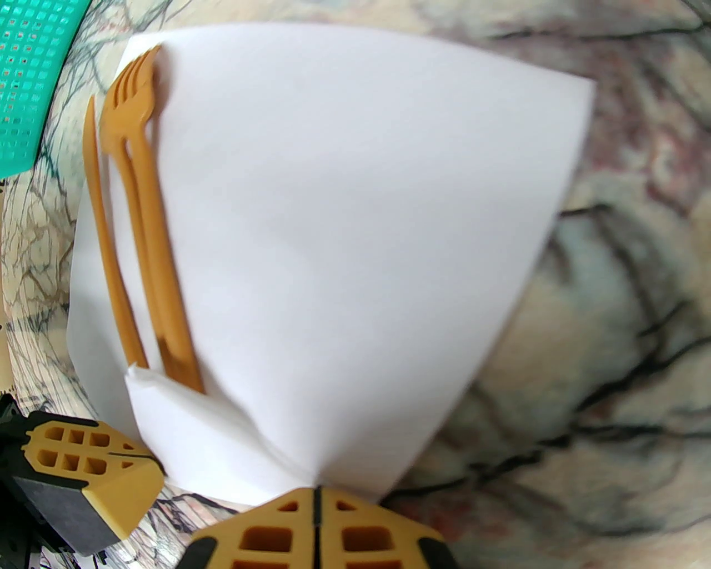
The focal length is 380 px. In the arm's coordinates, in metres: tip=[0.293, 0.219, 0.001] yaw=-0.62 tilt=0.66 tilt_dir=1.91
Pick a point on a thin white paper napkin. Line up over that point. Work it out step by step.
Thin white paper napkin: pixel (361, 223)
Going straight down, the gripper lands at: (329, 472)
Error right in the picture ~ 0.007 m
Error up in the picture ~ 0.064 m
Picture right, in the arm's axes = (cos(yaw), sin(yaw)) = (cos(-0.62), sin(-0.62)) = (0.814, -0.581)
Picture up, in the arm's axes = (-sin(yaw), cos(yaw)) = (0.581, 0.814)
Move = error right * picture right + error up * picture up = 0.007 * (0.814, -0.581) + 0.064 * (0.581, 0.814) = (0.043, 0.048) m
New position = tip + move = (0.293, 0.219) + (0.043, 0.048) = (0.336, 0.267) m
Length of the move = sqrt(0.043**2 + 0.048**2) = 0.064 m
Lined up to begin with (within 0.02 m)? 0.064 >= 0.02, so no
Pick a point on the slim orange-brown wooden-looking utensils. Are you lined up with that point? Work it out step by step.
Slim orange-brown wooden-looking utensils: pixel (140, 211)
Going straight down, the gripper lands at: (329, 472)
Error right in the picture ~ -0.074 m
Error up in the picture ~ 0.073 m
Picture right, in the arm's axes = (cos(yaw), sin(yaw)) = (cos(-0.62), sin(-0.62)) = (0.814, -0.581)
Picture up, in the arm's axes = (-sin(yaw), cos(yaw)) = (0.581, 0.814)
Move = error right * picture right + error up * picture up = -0.074 * (0.814, -0.581) + 0.073 * (0.581, 0.814) = (-0.018, 0.102) m
New position = tip + move = (0.293, 0.219) + (-0.018, 0.102) = (0.275, 0.321) m
Length of the move = sqrt((-0.018)**2 + 0.102**2) = 0.104 m
Lined up (within 0.02 m)? 0.104 >= 0.02, so no
